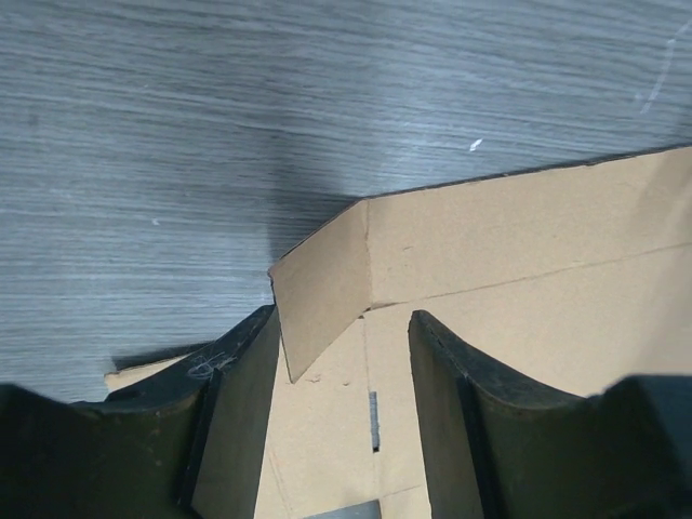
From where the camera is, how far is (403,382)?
0.245 meters

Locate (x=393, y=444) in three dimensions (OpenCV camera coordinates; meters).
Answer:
(0.030, 0.120, 0.277)

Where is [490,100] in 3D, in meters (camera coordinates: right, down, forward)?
(0.056, -0.063, 0.165)

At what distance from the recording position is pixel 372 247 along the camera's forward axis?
0.190 m

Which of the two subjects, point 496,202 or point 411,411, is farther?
point 411,411

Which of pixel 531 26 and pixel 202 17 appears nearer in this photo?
pixel 202 17

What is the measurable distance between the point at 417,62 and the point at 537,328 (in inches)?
6.65

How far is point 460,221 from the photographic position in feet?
0.633

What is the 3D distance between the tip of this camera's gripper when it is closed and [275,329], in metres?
0.024

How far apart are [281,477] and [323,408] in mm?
66

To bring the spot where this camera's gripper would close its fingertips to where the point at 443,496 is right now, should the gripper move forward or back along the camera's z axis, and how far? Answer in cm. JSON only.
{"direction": "back", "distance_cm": 5.5}

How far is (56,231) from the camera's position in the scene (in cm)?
15.6

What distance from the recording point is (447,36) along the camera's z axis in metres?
0.149

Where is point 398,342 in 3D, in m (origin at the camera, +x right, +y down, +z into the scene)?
(0.028, 0.043, 0.226)

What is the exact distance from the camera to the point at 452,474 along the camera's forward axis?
8.6 centimetres

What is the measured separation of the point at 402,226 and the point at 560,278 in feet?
0.335

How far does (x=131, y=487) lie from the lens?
0.180 ft

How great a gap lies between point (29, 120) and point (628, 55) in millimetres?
220

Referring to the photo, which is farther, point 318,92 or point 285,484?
point 285,484

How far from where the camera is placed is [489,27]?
15.1 cm

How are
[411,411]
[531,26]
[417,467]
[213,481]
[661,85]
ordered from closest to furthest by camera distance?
[213,481] < [531,26] < [661,85] < [411,411] < [417,467]

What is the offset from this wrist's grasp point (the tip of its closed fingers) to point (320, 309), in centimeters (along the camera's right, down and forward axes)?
(-0.9, 0.3, 2.7)

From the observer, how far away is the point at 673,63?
174mm

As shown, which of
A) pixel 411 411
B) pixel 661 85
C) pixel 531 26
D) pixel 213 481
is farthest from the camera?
pixel 411 411

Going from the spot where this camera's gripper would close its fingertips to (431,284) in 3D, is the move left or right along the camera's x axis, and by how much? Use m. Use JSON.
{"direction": "right", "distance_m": 0.044}

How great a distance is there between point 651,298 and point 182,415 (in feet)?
0.937

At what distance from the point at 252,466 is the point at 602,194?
7.67 inches
